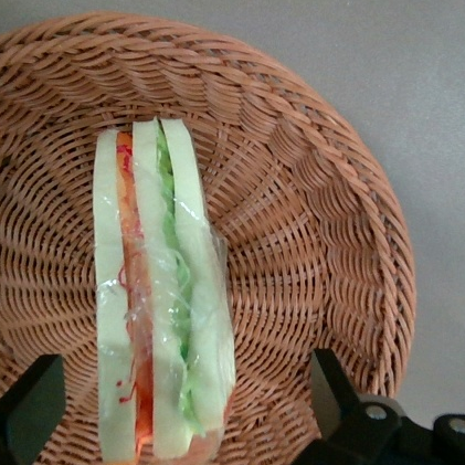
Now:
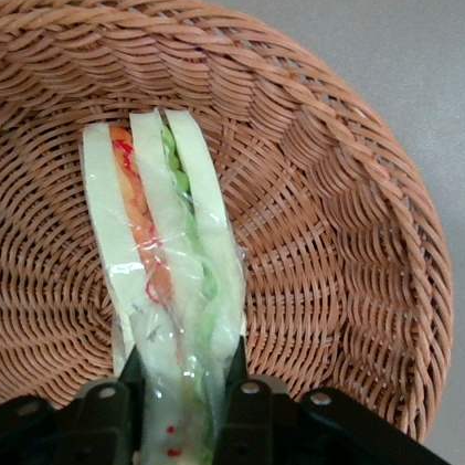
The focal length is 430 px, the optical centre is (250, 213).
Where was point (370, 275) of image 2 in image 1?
[347, 259]
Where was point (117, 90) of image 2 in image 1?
[125, 98]
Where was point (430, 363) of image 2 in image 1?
[396, 334]
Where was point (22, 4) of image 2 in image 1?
[45, 32]
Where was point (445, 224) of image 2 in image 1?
[418, 214]
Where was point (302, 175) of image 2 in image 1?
[288, 171]
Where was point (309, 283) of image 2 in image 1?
[296, 266]
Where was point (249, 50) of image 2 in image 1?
[236, 68]
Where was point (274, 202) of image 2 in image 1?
[263, 195]
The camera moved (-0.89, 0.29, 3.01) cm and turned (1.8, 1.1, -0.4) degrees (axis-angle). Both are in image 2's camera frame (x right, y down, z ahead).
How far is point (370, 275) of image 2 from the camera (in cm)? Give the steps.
Match in image 1: (347, 259)
Lens distortion: small
Without the rotation = (347, 259) rotated by (-1.8, -1.1, 0.4) degrees = (338, 273)
Disparity in x = 338 − 370 = -32 px
Pixels from centre = 338 − 250 = 88 px
Depth = (focal length × move right − pixels from centre × move ahead) / disparity = (430 × (-0.89) − 88 × 3.01) / (-32) = (-382.7 − 264.88) / (-32) = -647.58 / (-32) = 20.2 cm
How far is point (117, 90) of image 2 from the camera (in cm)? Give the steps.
Match in image 1: (125, 98)
Lens distortion: small
Without the rotation = (125, 98) rotated by (-1.8, -1.1, 0.4) degrees = (118, 111)
Disparity in y = 111 − 90 = 21 px
Pixels from centre = 111 − 213 = -102 px
Depth = (focal length × move down − pixels from centre × move ahead) / disparity = (430 × 0.29 − (-102) × 3.01) / 21 = (124.7 − (-307.02)) / 21 = 431.72 / 21 = 20.6 cm
